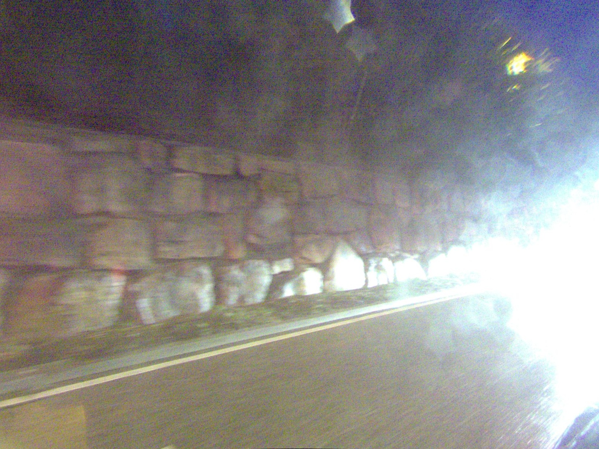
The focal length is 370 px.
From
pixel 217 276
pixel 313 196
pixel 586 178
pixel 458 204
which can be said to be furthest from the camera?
pixel 586 178

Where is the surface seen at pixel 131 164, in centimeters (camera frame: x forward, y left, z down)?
(514, 233, -81)

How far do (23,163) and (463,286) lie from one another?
331 inches

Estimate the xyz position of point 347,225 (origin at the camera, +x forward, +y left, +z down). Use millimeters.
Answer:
(7745, -1005, 11)

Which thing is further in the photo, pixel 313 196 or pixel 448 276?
pixel 448 276

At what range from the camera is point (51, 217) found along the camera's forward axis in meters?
4.51

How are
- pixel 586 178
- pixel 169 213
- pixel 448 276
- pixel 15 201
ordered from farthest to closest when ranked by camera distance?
pixel 586 178 → pixel 448 276 → pixel 169 213 → pixel 15 201

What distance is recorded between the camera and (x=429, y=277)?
9.21m

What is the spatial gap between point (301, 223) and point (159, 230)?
2580 millimetres

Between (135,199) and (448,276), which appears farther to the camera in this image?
(448,276)

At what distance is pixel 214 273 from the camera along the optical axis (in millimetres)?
5833

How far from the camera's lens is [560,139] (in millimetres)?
25209

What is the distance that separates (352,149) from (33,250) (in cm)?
1226

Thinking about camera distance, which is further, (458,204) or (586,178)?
(586,178)

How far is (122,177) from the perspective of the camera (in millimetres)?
4975

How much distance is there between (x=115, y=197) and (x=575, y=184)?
1268 inches

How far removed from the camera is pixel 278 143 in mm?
11758

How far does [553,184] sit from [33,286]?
95.8 ft

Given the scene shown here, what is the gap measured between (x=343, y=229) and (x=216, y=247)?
9.51 ft

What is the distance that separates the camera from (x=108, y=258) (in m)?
4.81

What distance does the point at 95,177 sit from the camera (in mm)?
4810

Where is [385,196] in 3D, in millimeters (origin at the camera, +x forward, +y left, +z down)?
(8668, -2008, -625)

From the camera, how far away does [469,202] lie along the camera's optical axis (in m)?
11.2
